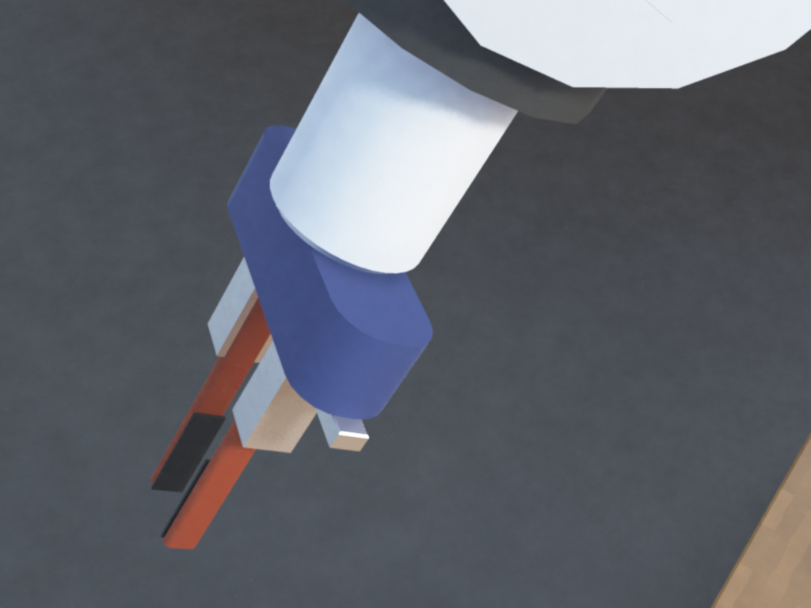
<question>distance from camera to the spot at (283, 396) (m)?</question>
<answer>0.29 m.</answer>
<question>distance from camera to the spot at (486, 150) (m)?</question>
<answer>0.26 m.</answer>
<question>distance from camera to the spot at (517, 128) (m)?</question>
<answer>2.22 m.</answer>
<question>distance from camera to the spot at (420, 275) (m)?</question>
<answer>1.90 m.</answer>
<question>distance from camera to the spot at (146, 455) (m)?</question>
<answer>1.61 m.</answer>
